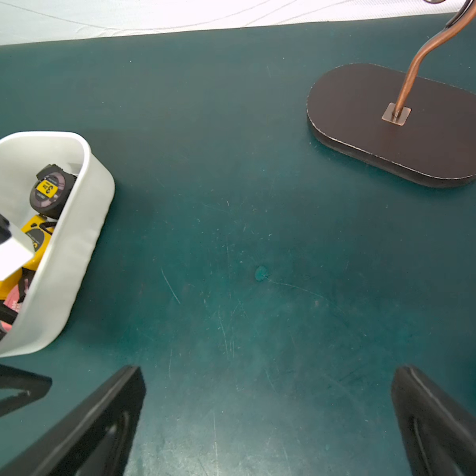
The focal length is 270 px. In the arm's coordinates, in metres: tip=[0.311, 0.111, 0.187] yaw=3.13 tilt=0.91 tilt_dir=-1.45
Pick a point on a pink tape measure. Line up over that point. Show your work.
Pink tape measure: at (14, 299)
Going straight down, the gripper lands at: (293, 372)
Gap right in the picture: about -0.313 m
Gap up in the picture: about 0.065 m
Picture right, in the arm's axes = (cos(yaw), sin(yaw)) = (cos(3.13), sin(3.13)) = (-1.000, 0.012)
Picture up, in the arm's axes = (-sin(yaw), cos(yaw)) = (-0.012, -1.000)
Move = gap right * picture right + gap up * picture up = -0.313 * (-1.000, 0.012) + 0.065 * (-0.012, -1.000) = (0.312, -0.069) m
Target = tip + move = (0.311, 0.111) + (0.312, -0.069) = (0.623, 0.042) m
Distance to move = sqrt(0.312^2 + (-0.069)^2) = 0.320 m
Already lined up (within 0.02 m)? 0.320 >= 0.02, so no
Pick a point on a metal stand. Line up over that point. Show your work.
Metal stand: at (409, 123)
Going straight down, the gripper lands at: (293, 372)
Gap right in the picture: about 0.145 m
Gap up in the picture: about 0.248 m
Picture right, in the arm's axes = (cos(yaw), sin(yaw)) = (cos(3.13), sin(3.13)) = (-1.000, 0.012)
Picture up, in the arm's axes = (-sin(yaw), cos(yaw)) = (-0.012, -1.000)
Move = gap right * picture right + gap up * picture up = 0.145 * (-1.000, 0.012) + 0.248 * (-0.012, -1.000) = (-0.148, -0.246) m
Target = tip + move = (0.311, 0.111) + (-0.148, -0.246) = (0.163, -0.135) m
Distance to move = sqrt((-0.148)^2 + (-0.246)^2) = 0.287 m
Already lined up (within 0.02 m)? 0.287 >= 0.02, so no
